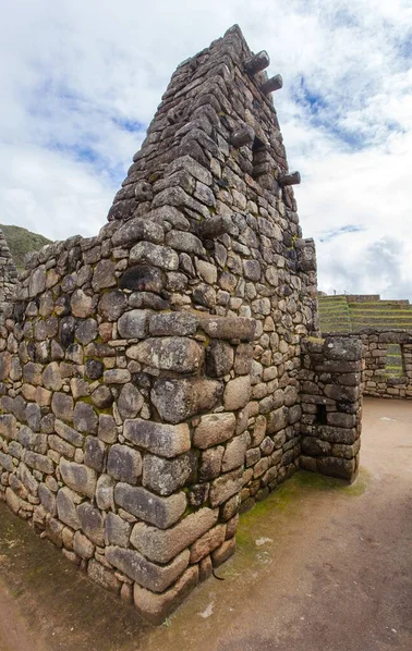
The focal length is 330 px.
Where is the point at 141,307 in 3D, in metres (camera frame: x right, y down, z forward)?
(-0.56, -0.16, 2.90)

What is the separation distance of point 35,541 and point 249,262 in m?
4.34

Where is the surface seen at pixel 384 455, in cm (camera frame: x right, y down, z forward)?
(366, 268, 687)

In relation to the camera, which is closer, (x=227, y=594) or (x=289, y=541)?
(x=227, y=594)

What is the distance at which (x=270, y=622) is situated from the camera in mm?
2853

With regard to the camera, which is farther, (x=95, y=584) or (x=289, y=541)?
(x=289, y=541)

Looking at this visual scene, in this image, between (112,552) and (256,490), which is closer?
(112,552)

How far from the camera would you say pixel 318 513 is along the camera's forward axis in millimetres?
4659

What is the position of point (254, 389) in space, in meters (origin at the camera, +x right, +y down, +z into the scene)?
(0.68, 0.89, 4.66)

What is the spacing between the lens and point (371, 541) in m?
4.04

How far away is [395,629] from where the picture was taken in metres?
2.81

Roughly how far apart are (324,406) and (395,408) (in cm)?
713

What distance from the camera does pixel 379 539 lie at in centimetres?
409

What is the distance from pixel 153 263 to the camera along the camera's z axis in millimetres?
2941

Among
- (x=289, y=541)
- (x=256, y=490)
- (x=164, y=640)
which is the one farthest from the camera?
(x=256, y=490)

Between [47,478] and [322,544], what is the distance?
131 inches

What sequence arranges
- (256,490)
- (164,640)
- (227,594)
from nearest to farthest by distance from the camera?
1. (164,640)
2. (227,594)
3. (256,490)

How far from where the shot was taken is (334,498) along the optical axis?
5054mm

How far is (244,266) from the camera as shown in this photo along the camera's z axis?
440cm

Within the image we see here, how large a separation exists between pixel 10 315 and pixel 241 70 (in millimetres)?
5056

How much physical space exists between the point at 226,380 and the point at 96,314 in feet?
4.68

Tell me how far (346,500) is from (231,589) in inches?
102

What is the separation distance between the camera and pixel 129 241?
3012 mm
